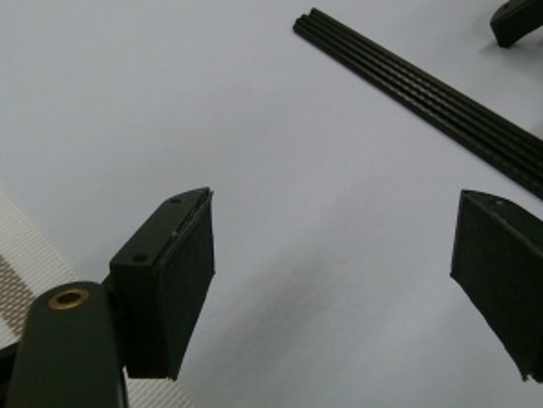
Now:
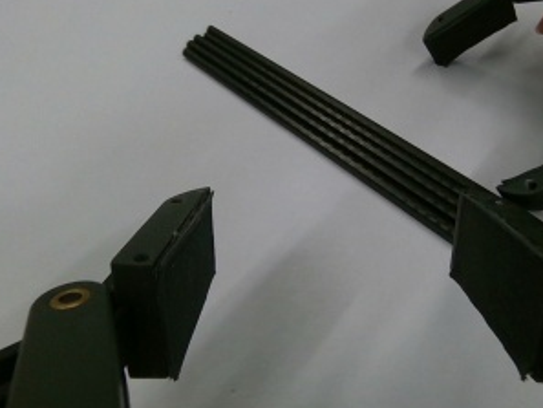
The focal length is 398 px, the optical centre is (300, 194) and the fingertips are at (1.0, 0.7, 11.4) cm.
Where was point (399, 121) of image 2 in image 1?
[468, 87]
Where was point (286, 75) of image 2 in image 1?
[375, 47]
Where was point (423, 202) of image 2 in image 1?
[489, 146]
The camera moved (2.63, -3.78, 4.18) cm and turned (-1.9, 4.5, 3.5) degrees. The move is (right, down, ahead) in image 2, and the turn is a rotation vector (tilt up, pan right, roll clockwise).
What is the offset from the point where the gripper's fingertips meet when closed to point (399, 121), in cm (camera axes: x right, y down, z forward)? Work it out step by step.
In image 1: (468, 87)
Lens distortion: small
Without the rotation = (468, 87) rotated by (1.9, -4.5, -3.5) degrees = (427, 67)
Parallax in y = 67 - 121 = -54 px
Pixels from centre = 67 - 194 = -127 px
Depth = (focal length * move down - pixels from centre * move ahead) / parallax = (398 * (-3.78) - (-127) * 4.18) / (-54) = (-1504.44 - (-530.86)) / (-54) = -973.58 / (-54) = 18.0 cm
Right of the camera = (x - centre x) * depth / focal length = (399 - 300) * 18.0 / 398 = 4.5 cm
Down from the camera = (y - centre y) * depth / focal length = (121 - 194) * 18.0 / 398 = -3.3 cm
Offset = (right, down, depth) - fingertips = (4.5, -3.3, 18.0) - (1.0, 0.7, 11.4) = (3.5, -4.0, 6.6) cm
Between the fingers? no
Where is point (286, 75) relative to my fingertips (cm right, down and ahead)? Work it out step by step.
In image 1: (375, 47)
Lens distortion: small
Without the rotation = (375, 47) rotated by (1.9, -4.5, -3.5) degrees = (334, 30)
Parallax in x = 334 - 286 = 48 px
Pixels from centre = 334 - 300 = 34 px
Depth = (focal length * move right - pixels from centre * move ahead) / parallax = (398 * 2.63 - 34 * 4.18) / 48 = (1046.74 - 142.12) / 48 = 904.62 / 48 = 18.8 cm
Right of the camera = (x - centre x) * depth / focal length = (286 - 300) * 18.8 / 398 = -0.7 cm
Down from the camera = (y - centre y) * depth / focal length = (75 - 194) * 18.8 / 398 = -5.6 cm
Offset = (right, down, depth) - fingertips = (-0.7, -5.6, 18.8) - (1.0, 0.7, 11.4) = (-1.7, -6.3, 7.4) cm
Between the fingers? no
